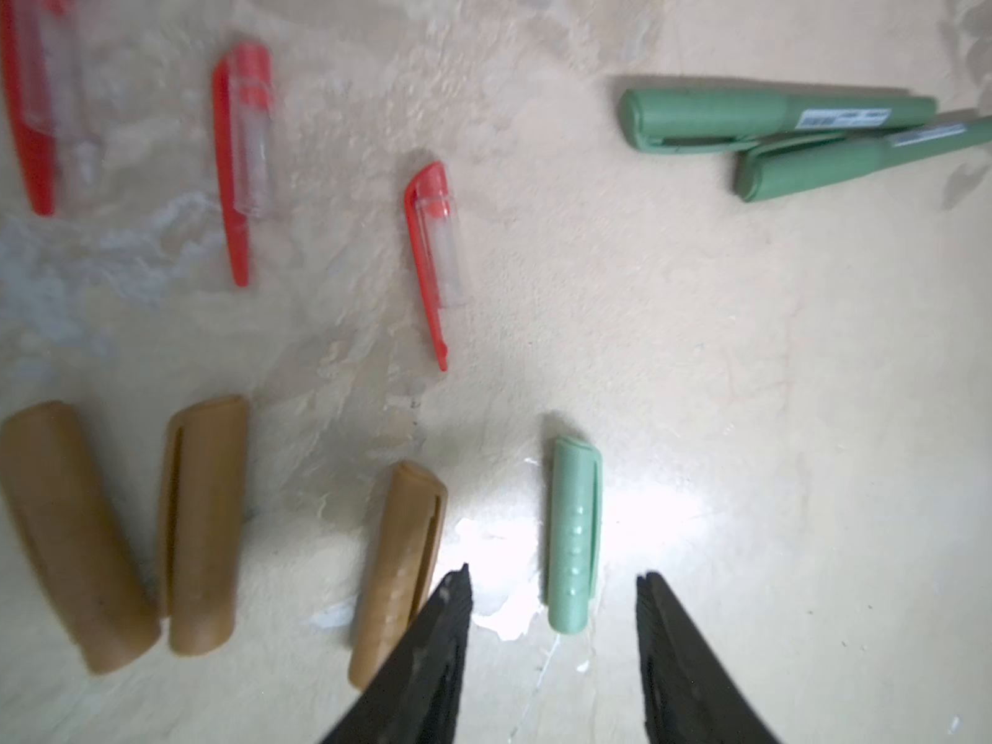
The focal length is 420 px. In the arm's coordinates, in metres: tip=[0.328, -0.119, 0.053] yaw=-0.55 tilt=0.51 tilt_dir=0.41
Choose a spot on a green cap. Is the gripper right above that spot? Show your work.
Green cap: at (574, 544)
Going straight down, the gripper lands at: (509, 521)
Offset right in the picture ≈ 0.018 m
Offset up in the picture ≈ -0.004 m
Picture right, in the arm's axes = (cos(yaw), sin(yaw)) = (cos(-0.55), sin(-0.55)) = (0.853, -0.523)
Picture up, in the arm's axes = (-sin(yaw), cos(yaw)) = (0.523, 0.853)
Move = offset right × picture right + offset up × picture up = 0.018 × (0.853, -0.523) + (-0.004) × (0.523, 0.853) = (0.013, -0.013) m
Target = tip + move = (0.328, -0.119) + (0.013, -0.013) = (0.341, -0.132) m
Length of the move = √(0.013² + (-0.013)²) = 0.018 m
Lined up (within 0.02 m)? 0.018 < 0.02, so yes
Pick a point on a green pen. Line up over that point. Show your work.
Green pen: at (673, 119)
Going straight down, the gripper lands at: (509, 521)
Offset right in the picture ≈ 0.047 m
Offset up in the picture ≈ 0.117 m
Picture right, in the arm's axes = (cos(yaw), sin(yaw)) = (cos(-0.55), sin(-0.55)) = (0.853, -0.523)
Picture up, in the arm's axes = (-sin(yaw), cos(yaw)) = (0.523, 0.853)
Move = offset right × picture right + offset up × picture up = 0.047 × (0.853, -0.523) + 0.117 × (0.523, 0.853) = (0.101, 0.075) m
Target = tip + move = (0.328, -0.119) + (0.101, 0.075) = (0.429, -0.044) m
Length of the move = √(0.101² + 0.075²) = 0.126 m
Lined up to begin with (within 0.02 m)? 0.126 ≥ 0.02, so no
